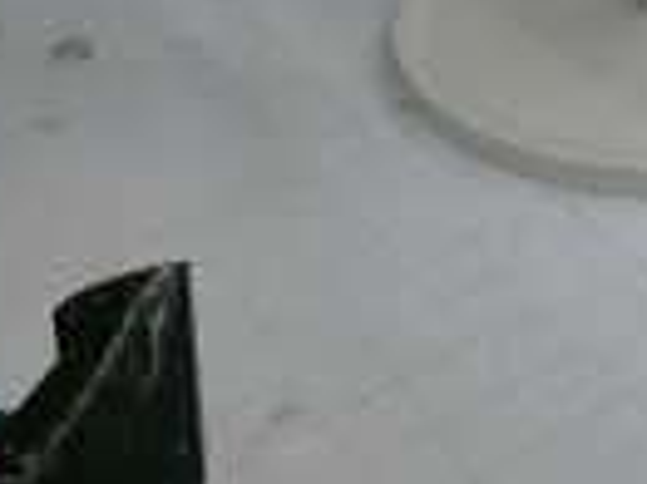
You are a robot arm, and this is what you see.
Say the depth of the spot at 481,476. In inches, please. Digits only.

10.3

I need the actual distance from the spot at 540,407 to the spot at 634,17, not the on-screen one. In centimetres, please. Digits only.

18.1

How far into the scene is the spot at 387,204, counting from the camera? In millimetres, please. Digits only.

352

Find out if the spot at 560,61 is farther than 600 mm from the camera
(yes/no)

no

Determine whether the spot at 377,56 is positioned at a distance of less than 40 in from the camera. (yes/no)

yes

